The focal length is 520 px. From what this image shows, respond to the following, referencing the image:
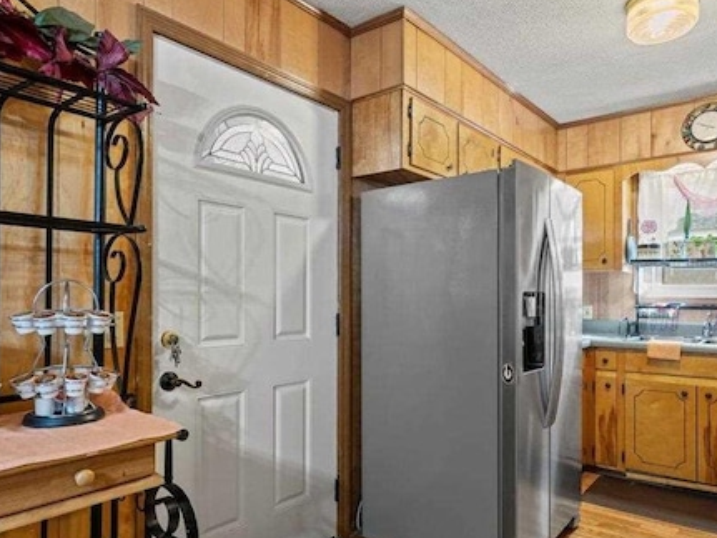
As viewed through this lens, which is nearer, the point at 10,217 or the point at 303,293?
the point at 10,217

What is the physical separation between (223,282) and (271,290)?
24 centimetres

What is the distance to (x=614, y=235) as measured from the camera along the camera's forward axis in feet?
12.0

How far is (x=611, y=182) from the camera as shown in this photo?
146 inches

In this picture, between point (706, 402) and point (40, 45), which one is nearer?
point (40, 45)

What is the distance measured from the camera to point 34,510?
1068 millimetres

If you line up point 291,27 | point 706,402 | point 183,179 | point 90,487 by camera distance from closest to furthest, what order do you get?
point 90,487
point 183,179
point 291,27
point 706,402

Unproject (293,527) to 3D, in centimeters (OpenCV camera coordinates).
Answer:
(-29, 115, 223)

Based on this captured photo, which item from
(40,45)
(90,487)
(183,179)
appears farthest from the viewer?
(183,179)

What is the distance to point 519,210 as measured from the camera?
203cm

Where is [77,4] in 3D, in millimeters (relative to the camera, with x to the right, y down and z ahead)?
(-855, -800, 1653)

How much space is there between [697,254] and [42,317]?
3.76 m

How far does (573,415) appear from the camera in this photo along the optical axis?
8.20ft

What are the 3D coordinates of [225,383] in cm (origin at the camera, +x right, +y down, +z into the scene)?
(-52, 45, 201)

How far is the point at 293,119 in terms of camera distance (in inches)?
91.5

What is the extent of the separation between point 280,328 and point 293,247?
36cm

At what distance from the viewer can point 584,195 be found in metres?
3.84

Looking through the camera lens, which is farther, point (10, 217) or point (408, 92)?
point (408, 92)

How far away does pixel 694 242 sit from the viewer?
3.47m

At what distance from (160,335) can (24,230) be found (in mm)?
525

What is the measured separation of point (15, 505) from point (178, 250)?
1.01m

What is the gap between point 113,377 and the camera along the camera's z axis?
1373mm

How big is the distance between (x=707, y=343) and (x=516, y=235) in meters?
1.90
